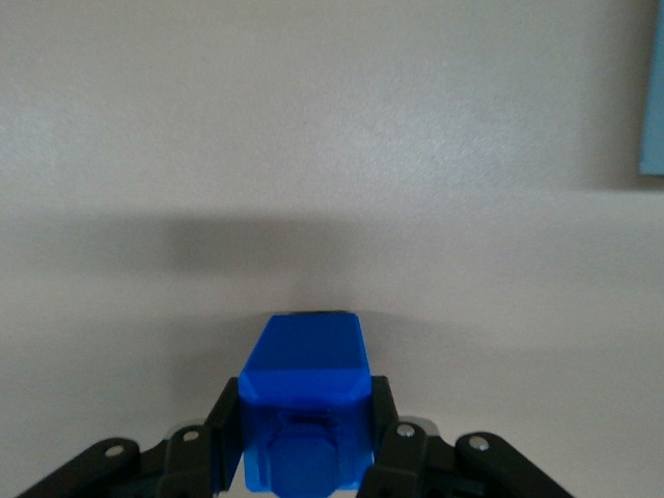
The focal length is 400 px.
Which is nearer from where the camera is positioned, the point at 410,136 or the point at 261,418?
the point at 261,418

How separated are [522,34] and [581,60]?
0.104ft

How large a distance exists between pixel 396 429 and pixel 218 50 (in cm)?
18.2

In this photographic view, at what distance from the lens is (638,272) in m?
0.207

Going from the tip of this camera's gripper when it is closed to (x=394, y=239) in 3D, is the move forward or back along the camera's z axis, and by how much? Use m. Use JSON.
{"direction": "forward", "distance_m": 0.049}

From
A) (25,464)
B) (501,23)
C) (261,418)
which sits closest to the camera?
(261,418)

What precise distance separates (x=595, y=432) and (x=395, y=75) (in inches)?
8.67

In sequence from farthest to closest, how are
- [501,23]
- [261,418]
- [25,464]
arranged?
[25,464] → [501,23] → [261,418]

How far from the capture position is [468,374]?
215 millimetres

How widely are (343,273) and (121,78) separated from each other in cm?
14.5

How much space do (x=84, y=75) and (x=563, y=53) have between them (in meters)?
0.233

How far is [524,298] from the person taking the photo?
0.209 meters

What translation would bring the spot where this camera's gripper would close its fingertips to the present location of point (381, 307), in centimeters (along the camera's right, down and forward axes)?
(3.3, -2.3, 5.4)

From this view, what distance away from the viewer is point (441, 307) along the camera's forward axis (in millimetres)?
209

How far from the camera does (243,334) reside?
0.211m

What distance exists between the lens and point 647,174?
198 millimetres

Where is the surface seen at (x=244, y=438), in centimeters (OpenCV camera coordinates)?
(-3.1, 6.3, 13.3)

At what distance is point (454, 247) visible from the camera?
0.671 feet

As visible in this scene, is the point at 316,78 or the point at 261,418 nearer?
the point at 261,418

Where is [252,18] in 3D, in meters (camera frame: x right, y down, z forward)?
(-0.040, -0.111, 0.189)

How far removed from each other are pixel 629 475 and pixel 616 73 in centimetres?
21.8

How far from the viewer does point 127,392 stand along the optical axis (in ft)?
0.707

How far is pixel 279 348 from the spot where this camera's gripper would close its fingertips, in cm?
2.0

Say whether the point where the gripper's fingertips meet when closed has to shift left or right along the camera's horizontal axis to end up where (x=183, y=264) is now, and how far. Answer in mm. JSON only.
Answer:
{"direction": "left", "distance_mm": 69}

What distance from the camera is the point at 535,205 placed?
20.2cm

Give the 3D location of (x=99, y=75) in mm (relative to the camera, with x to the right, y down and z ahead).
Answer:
(-115, -85, 192)
